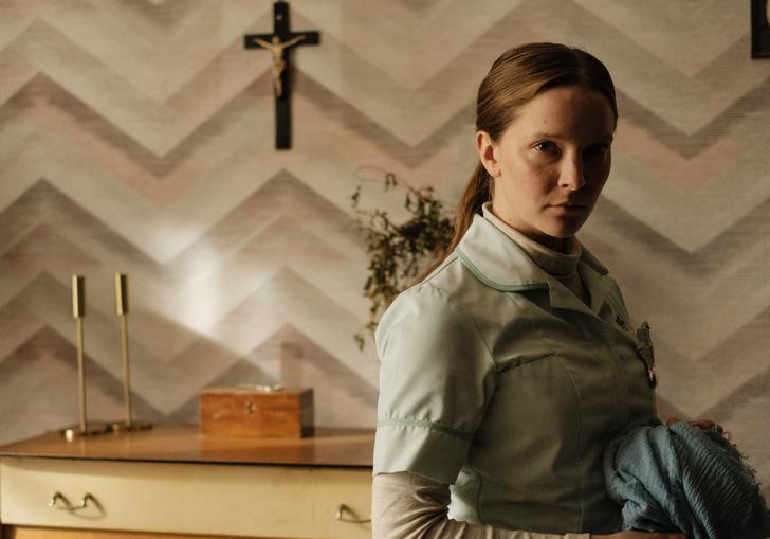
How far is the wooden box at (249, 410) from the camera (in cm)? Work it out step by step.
Opposite edges: (199, 413), (314, 413)
Actual size: about 31.9 cm
Size in the image = 314 - 199 = 115 px
Focal length: about 940 px
Depth = focal length * actual size / size in the image = 940 * 31.9 / 115 = 260.7 cm
